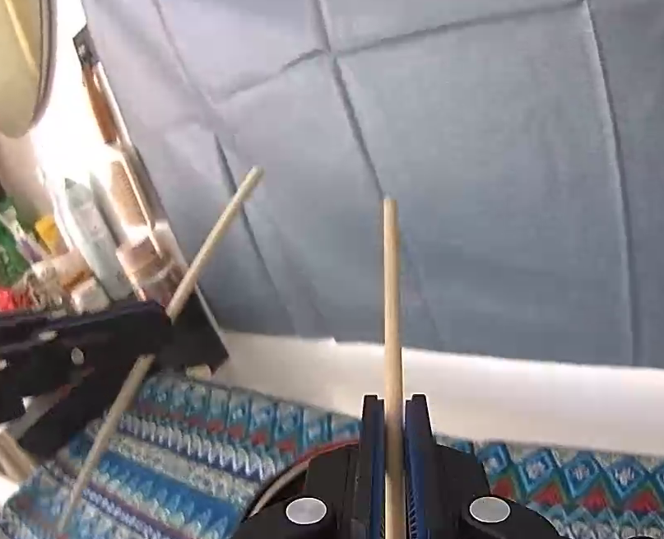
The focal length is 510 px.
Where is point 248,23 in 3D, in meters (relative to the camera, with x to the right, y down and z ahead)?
(-0.082, -0.227, 0.428)

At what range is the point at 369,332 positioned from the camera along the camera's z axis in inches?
22.02

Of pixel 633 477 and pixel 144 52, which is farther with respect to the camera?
pixel 144 52

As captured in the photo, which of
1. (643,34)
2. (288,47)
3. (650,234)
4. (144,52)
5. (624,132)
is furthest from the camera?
(144,52)

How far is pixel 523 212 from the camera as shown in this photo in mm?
369

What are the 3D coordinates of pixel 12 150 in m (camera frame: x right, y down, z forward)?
(-0.707, -0.263, 0.934)

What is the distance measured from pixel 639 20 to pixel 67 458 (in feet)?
2.394

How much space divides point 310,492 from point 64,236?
3.024 feet

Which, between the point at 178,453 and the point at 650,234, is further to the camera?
the point at 178,453

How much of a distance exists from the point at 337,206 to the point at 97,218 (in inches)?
19.69

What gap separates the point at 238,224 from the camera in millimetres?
593

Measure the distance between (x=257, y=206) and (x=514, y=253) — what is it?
0.941ft

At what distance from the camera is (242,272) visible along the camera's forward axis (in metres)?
0.644

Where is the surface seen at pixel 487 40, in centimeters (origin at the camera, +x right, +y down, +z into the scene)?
(10.4, -16.0, 31.5)

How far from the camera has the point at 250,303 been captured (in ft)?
2.213

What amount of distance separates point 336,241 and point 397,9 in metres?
0.240

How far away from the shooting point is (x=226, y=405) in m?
0.563

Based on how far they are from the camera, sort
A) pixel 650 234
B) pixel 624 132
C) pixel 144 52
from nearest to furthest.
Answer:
1. pixel 624 132
2. pixel 650 234
3. pixel 144 52

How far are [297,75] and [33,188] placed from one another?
792 millimetres

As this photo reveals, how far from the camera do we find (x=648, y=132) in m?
0.278

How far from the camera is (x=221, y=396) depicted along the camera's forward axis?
58.2 centimetres

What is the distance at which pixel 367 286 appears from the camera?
519 mm
